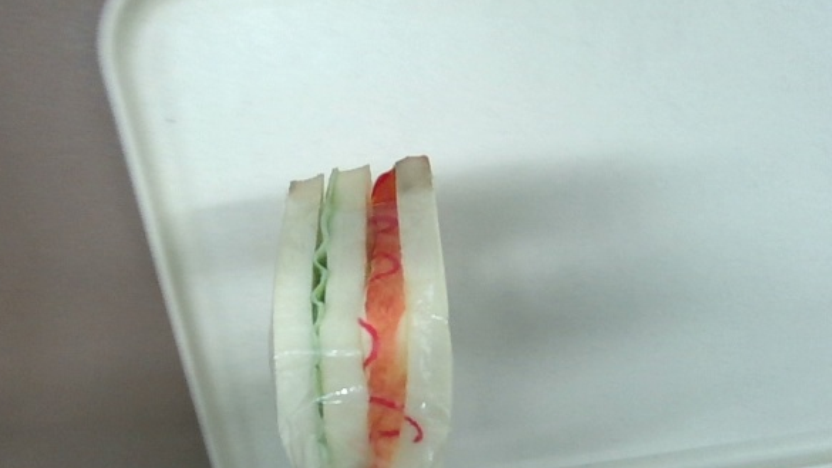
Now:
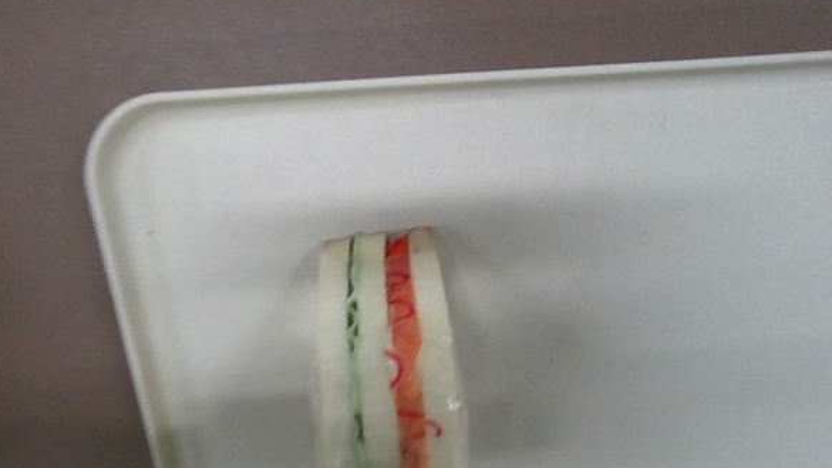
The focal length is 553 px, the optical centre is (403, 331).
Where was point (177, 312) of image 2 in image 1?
[202, 205]
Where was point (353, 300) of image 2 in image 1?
moved
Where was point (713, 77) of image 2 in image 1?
out of view
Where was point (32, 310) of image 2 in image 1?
[52, 211]
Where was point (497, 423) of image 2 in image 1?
[528, 311]
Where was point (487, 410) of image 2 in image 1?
[518, 298]
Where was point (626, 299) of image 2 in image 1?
[656, 174]
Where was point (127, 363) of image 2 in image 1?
[153, 264]
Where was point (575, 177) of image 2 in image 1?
[604, 42]
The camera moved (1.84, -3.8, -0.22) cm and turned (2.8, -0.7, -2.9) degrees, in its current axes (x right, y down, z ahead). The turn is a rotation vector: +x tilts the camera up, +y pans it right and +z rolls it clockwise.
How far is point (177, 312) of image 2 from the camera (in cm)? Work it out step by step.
Match in image 1: (202, 205)
Lens distortion: small
Corrected for the turn = (202, 205) rotated by (-2.8, 0.7, 2.9) degrees = (217, 224)
Disparity in y = 224 - 312 = -88 px
Pixels from centre = 224 - 331 = -107 px
Depth = (focal length * move down - pixels from centre * move ahead) / disparity = (553 * (-3.8) - (-107) * (-0.22)) / (-88) = (-2101.4 - 23.54) / (-88) = -2124.94 / (-88) = 24.1 cm
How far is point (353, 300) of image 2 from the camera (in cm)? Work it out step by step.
Match in image 1: it moved, so can't triangulate
Estimated depth: about 19.8 cm
